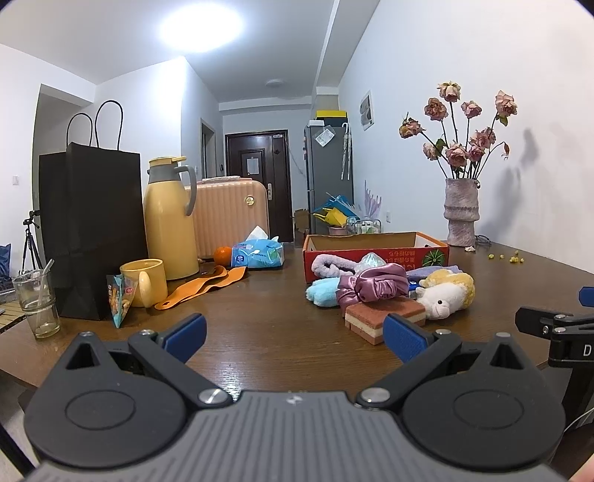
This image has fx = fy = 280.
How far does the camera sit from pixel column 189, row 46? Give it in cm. 235.0 cm
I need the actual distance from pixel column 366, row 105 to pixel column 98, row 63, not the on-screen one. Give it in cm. 311.5 cm
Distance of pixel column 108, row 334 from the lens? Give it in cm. 36.1 cm
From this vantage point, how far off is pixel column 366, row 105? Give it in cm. 241.5 cm
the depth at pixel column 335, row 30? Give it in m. 2.098 m
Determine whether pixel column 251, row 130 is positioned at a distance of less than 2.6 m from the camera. no
